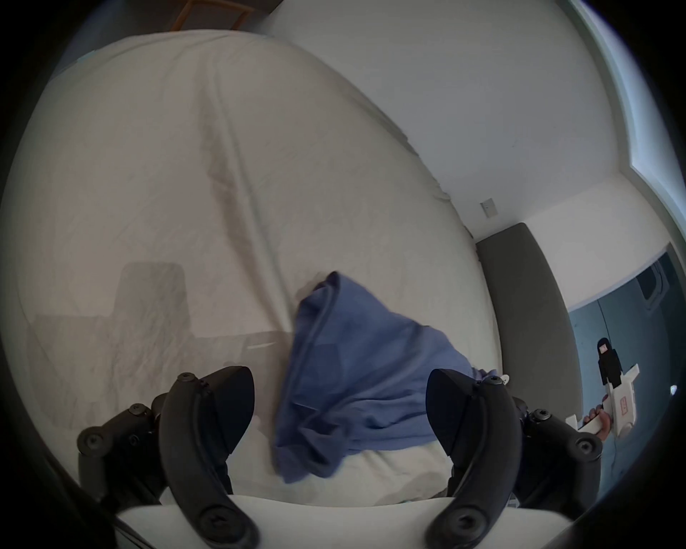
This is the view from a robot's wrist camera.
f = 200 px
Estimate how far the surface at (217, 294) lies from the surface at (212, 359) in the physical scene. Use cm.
4.2 cm
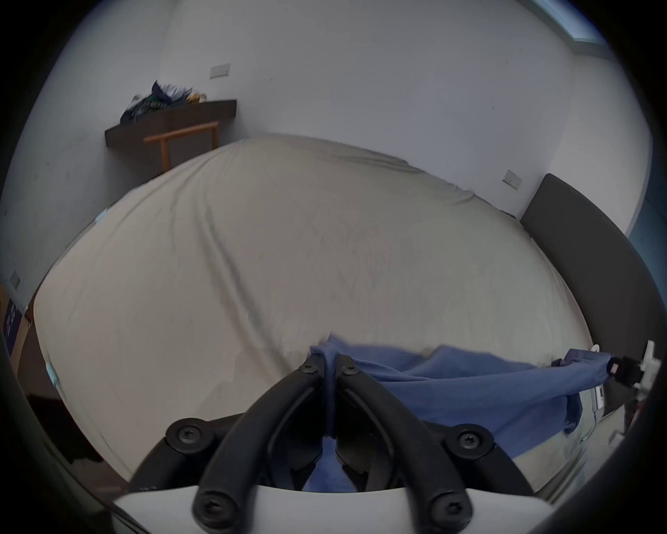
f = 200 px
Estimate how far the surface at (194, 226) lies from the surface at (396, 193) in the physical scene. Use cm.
60.5 cm
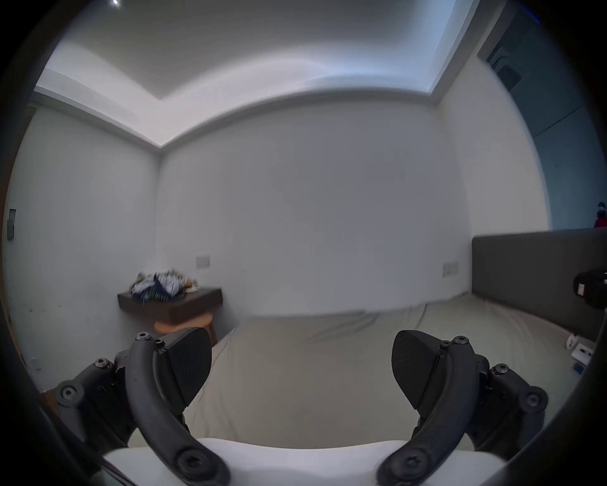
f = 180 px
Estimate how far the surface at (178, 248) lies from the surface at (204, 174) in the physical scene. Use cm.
79.4 cm
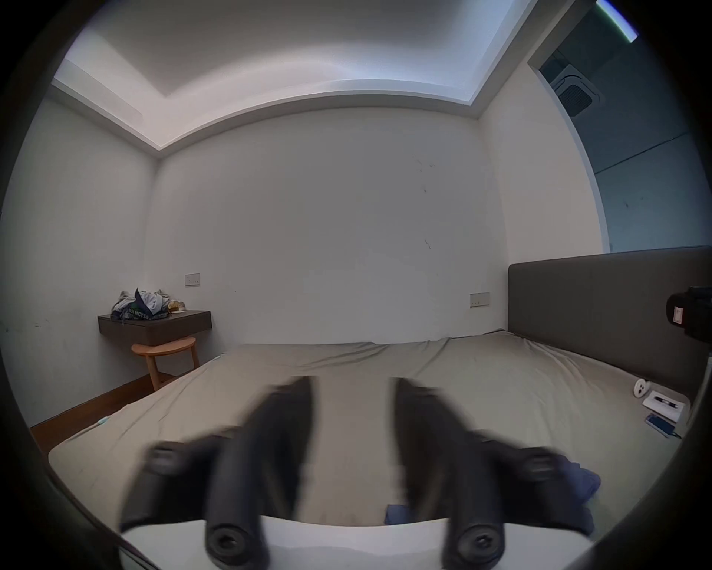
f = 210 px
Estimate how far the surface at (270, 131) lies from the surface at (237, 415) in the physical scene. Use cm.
188.8 cm
